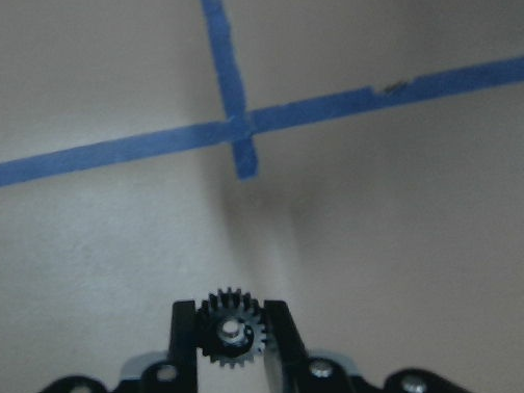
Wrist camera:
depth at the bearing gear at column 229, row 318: 142 mm
